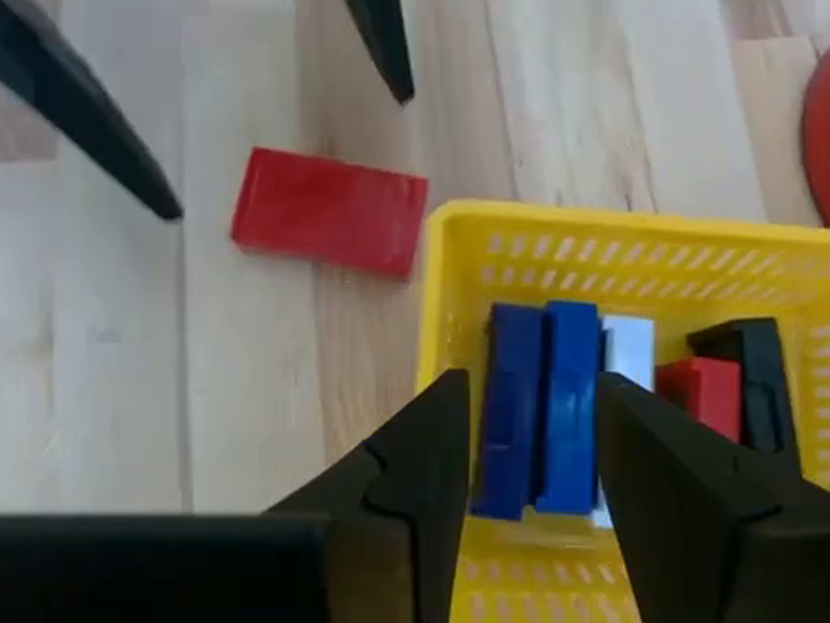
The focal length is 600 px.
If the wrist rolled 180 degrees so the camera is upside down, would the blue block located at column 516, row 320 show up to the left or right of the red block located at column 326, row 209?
left

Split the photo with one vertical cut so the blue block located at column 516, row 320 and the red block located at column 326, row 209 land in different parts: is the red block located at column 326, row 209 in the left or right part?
left

